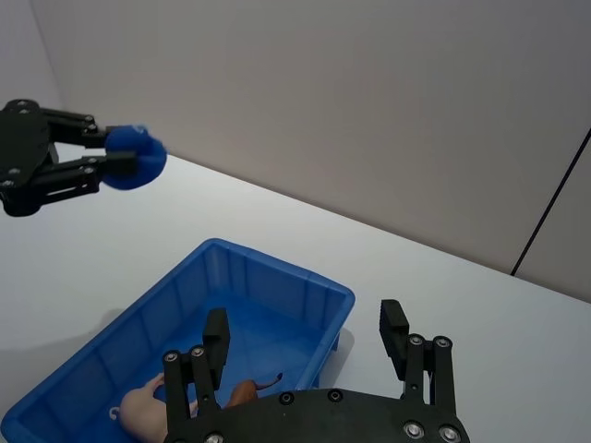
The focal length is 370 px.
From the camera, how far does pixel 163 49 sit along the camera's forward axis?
0.606m

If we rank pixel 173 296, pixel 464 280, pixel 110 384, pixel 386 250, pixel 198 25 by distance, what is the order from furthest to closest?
1. pixel 198 25
2. pixel 386 250
3. pixel 464 280
4. pixel 173 296
5. pixel 110 384

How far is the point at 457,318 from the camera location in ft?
1.386

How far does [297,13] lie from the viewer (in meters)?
0.464

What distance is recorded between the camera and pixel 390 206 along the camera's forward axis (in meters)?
0.535

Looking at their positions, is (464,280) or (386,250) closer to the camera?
(464,280)

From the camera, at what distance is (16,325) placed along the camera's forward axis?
39.9 cm

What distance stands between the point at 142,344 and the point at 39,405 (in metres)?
0.095

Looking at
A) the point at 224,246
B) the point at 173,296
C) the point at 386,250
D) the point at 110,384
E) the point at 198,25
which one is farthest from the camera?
the point at 198,25

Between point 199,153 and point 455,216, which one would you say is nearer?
point 455,216

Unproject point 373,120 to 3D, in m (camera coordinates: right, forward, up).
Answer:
(0.105, 0.482, 0.135)

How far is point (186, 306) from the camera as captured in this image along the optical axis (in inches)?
15.46

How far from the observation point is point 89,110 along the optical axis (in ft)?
2.625

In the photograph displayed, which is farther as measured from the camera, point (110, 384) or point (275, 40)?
point (275, 40)

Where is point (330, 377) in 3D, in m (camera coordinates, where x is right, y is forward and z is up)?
(0.036, 0.360, -0.155)

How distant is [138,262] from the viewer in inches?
19.04

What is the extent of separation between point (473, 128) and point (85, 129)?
39.9 cm

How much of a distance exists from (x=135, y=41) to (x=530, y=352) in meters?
0.740

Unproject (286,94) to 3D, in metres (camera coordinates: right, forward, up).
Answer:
(-0.011, 0.531, 0.186)

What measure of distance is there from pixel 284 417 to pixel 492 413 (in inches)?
12.68

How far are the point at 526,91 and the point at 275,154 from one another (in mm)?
352

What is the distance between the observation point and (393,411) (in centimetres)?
10.6

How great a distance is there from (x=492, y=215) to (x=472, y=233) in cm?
3.8
